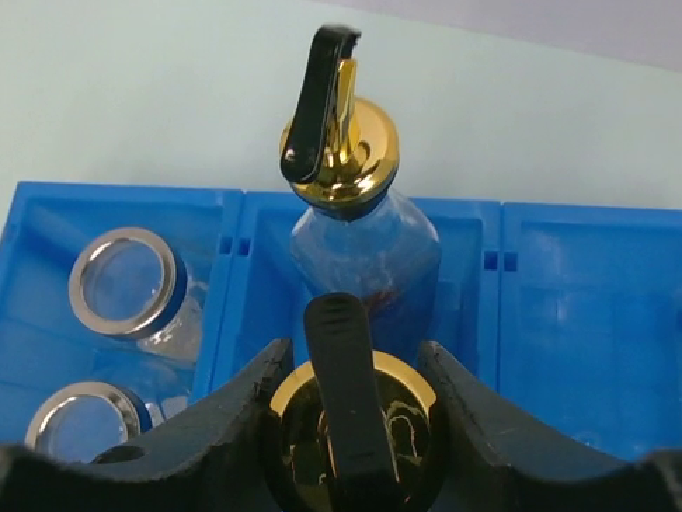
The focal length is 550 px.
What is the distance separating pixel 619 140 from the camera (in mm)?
437

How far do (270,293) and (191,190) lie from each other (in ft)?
0.262

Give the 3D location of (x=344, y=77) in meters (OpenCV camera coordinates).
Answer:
(0.001, -0.043, 0.136)

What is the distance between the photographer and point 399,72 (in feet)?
1.595

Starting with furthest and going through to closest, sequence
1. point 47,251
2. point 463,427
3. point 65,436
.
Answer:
1. point 47,251
2. point 65,436
3. point 463,427

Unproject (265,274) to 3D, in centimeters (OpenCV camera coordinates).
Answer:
(-4.6, 1.2, 34.1)

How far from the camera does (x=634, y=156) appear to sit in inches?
16.95

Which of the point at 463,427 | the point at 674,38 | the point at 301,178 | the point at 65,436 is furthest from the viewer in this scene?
the point at 674,38

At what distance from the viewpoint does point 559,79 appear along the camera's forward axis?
46.3 cm

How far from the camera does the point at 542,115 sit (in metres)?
0.454

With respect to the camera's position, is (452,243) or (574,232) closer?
(574,232)

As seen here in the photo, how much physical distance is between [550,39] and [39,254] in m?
0.429

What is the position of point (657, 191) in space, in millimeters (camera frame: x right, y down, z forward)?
(245, -50, 418)

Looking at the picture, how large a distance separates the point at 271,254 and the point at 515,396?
169 millimetres

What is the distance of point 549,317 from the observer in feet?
1.284

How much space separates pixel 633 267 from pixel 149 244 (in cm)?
30.3

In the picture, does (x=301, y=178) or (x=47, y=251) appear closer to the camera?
(x=301, y=178)

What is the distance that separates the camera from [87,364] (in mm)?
417

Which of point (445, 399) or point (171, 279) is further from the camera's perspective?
point (171, 279)

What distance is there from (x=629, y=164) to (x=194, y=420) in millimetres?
433

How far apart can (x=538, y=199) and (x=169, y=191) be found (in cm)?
27.3

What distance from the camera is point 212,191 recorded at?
1.108 ft

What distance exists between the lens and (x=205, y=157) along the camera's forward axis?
48.0cm
